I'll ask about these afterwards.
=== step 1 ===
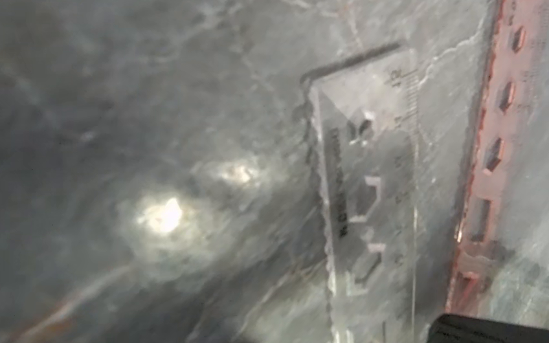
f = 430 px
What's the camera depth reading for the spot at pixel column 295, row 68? 0.079 meters
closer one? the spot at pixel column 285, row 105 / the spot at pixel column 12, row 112 the spot at pixel column 12, row 112
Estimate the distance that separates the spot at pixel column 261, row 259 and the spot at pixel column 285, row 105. 0.030 meters
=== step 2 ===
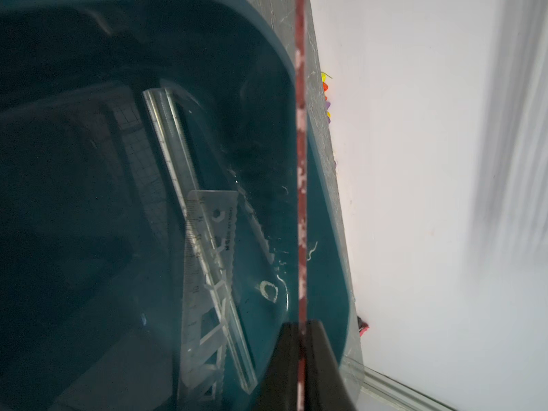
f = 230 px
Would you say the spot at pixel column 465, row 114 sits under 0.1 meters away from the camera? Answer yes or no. no
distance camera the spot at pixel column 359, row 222 0.366 meters
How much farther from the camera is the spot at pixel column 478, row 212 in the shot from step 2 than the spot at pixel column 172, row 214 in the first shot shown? 0.184 meters
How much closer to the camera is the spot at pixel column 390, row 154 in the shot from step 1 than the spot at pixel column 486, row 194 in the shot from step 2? 0.144 meters
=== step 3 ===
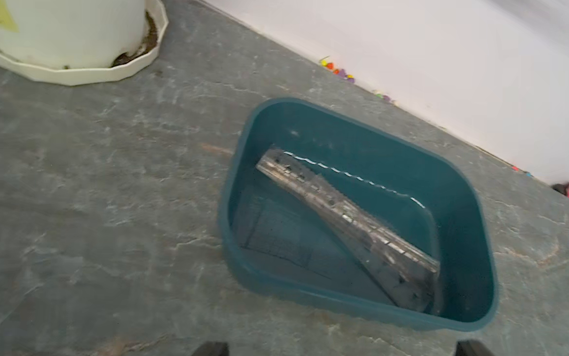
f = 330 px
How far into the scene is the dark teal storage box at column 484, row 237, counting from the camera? 0.291 meters
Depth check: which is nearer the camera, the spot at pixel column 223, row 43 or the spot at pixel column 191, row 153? the spot at pixel column 191, row 153
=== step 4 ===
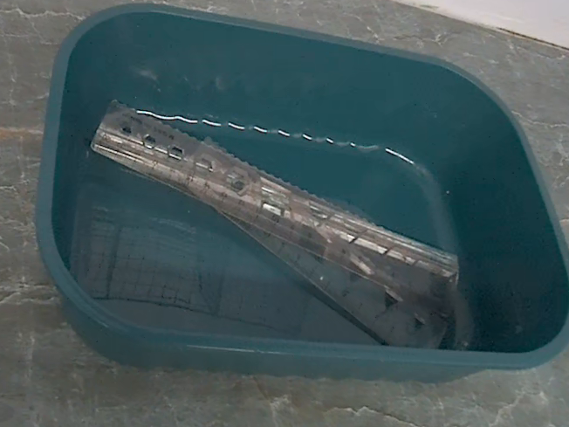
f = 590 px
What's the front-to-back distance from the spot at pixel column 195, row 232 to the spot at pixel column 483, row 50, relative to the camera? 0.179 meters
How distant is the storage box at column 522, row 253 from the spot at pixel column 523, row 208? 0.022 meters
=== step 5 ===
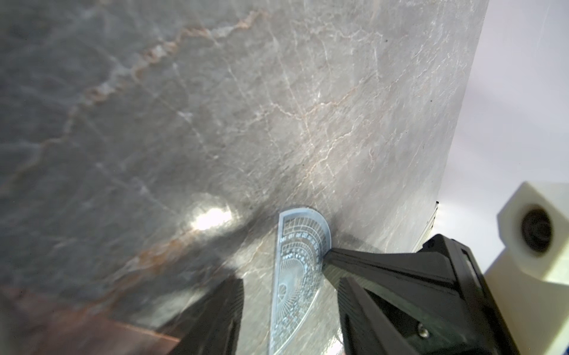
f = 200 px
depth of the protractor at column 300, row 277 0.135 meters
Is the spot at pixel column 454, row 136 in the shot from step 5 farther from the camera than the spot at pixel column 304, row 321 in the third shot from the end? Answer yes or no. yes
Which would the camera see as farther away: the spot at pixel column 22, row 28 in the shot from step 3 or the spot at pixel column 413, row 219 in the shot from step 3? the spot at pixel column 413, row 219 in the shot from step 3
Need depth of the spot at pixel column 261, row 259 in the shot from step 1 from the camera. 0.091 meters
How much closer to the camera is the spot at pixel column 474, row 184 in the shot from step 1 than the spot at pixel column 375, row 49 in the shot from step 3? 0.316 meters
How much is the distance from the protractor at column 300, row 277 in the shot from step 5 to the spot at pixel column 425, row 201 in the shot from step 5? 0.361 meters
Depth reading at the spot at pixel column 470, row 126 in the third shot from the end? 0.483 meters
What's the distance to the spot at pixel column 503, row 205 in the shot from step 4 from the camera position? 0.338 meters
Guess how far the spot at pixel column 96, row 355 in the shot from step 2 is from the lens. 0.115 meters
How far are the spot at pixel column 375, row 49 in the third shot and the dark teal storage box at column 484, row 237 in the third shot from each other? 0.281 meters
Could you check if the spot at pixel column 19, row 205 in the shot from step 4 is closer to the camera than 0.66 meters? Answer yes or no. yes
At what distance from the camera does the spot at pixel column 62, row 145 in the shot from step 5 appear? 0.047 meters
